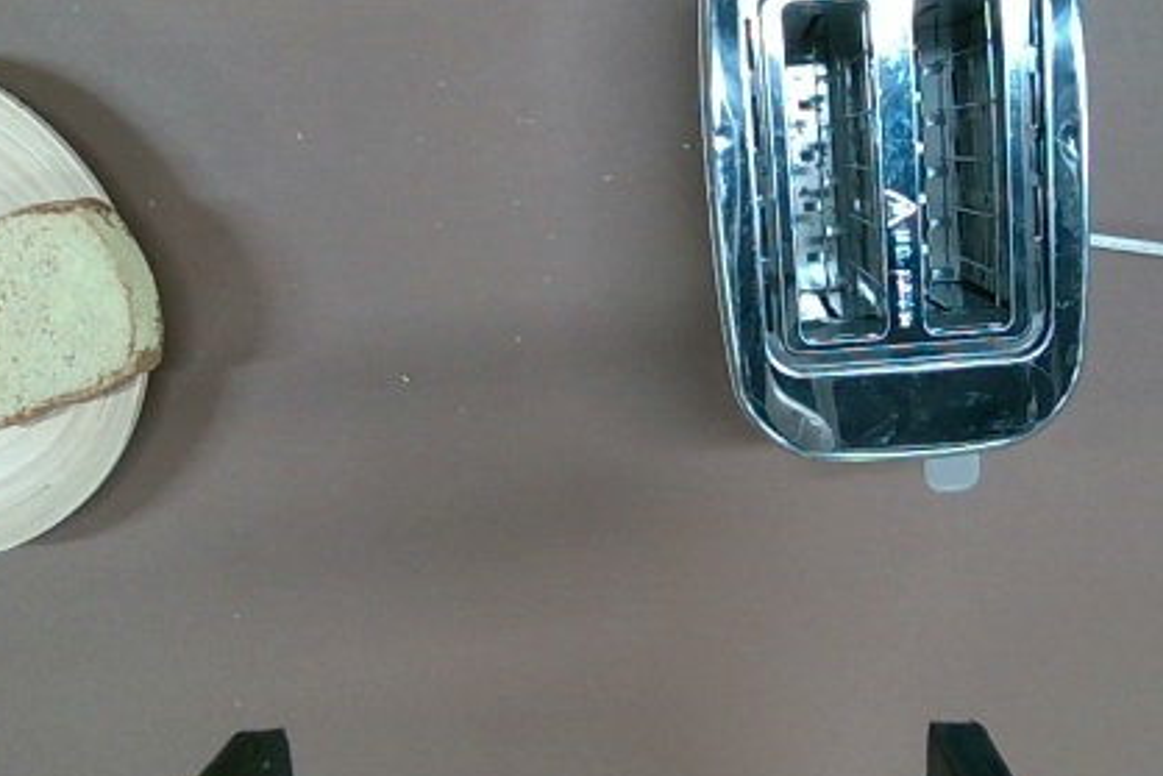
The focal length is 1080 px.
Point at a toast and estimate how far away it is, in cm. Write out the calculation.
Pixel: (37, 310)
Edge pixels: (17, 213), (86, 401)
Size in the image = sqrt((86 - 17)**2 + (401 - 213)**2) = 200 px
Real size ~ 11.1 cm
Depth = focal length * real size / size in the image = 1080 * 11.1 / 200 = 59.9 cm
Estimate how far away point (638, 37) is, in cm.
61.1
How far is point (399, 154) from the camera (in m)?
0.63
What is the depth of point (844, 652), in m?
0.67
